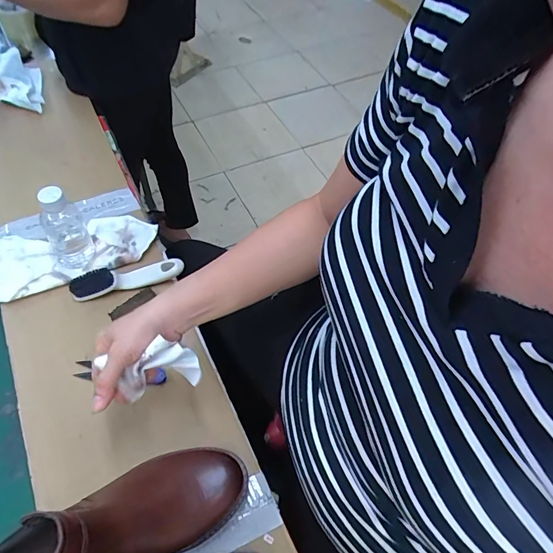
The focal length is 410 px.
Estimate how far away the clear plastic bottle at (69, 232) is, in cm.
59.6
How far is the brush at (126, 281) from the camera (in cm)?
61.2
